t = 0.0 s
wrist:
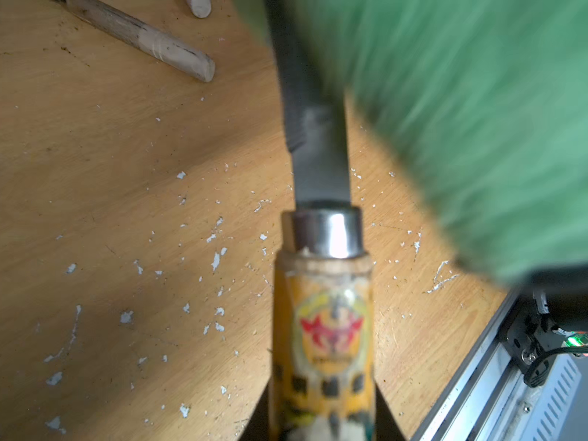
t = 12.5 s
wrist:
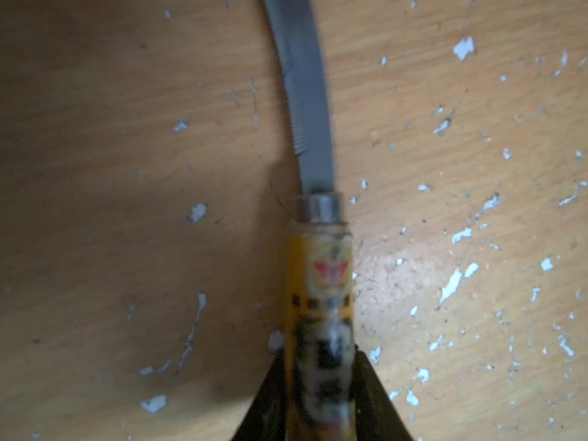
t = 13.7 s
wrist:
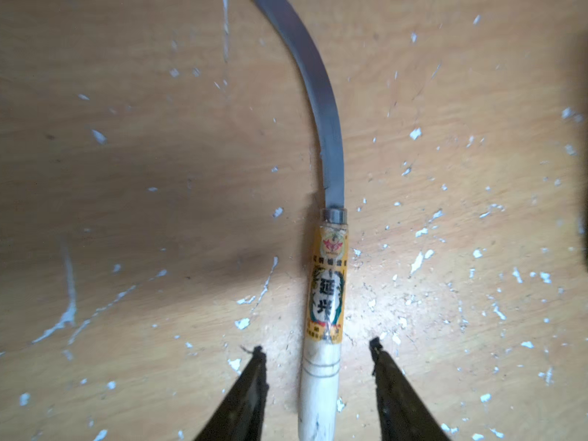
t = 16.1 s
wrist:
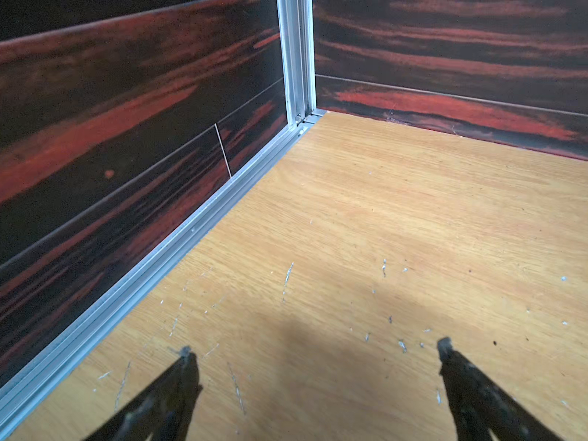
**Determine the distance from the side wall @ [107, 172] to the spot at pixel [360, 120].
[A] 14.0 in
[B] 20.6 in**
A

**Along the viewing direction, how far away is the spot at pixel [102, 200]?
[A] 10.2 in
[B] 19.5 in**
A

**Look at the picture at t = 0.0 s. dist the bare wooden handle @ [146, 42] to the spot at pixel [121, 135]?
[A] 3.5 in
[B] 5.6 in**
A

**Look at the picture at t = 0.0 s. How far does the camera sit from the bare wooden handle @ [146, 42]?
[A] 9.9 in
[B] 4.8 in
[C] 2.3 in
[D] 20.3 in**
A

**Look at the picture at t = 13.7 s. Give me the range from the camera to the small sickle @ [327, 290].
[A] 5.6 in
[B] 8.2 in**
A

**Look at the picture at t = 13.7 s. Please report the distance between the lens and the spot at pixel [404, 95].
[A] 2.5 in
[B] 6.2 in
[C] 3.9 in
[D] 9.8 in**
B

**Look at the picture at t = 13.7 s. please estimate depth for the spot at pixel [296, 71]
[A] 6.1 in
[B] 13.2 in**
A

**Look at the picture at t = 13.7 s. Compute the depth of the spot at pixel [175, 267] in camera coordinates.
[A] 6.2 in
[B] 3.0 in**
A

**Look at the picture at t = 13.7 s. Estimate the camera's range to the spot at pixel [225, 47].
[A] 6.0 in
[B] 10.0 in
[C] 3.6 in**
A

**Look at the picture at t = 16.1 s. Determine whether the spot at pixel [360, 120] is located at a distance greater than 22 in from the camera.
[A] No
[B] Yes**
A

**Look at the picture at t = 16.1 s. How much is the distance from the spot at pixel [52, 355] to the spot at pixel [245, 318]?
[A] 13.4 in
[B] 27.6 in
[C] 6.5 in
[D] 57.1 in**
C

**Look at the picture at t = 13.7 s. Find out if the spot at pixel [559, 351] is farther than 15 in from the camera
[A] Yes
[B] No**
B

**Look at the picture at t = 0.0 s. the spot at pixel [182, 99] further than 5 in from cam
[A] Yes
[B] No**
A

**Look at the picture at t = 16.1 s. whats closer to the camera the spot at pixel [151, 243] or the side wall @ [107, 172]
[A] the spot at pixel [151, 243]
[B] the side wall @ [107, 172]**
B

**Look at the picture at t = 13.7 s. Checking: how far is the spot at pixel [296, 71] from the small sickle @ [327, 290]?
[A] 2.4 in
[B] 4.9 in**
B

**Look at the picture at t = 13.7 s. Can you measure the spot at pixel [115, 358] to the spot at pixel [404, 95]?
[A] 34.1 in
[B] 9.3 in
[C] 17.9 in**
B

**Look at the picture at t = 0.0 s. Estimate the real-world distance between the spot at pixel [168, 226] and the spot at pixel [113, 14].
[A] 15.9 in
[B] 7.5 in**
B

